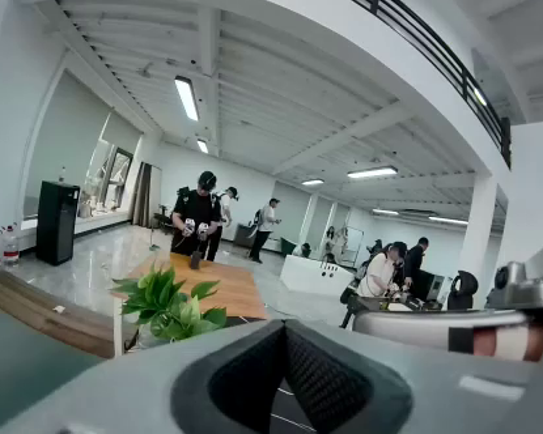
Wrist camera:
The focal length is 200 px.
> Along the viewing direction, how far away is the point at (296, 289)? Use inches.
161.5 inches
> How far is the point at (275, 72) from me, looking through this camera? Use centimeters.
190.6 centimeters
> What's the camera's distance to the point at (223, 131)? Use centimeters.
433.6 centimeters
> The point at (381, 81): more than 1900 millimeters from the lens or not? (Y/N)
N
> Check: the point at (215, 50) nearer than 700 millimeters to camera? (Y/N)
N
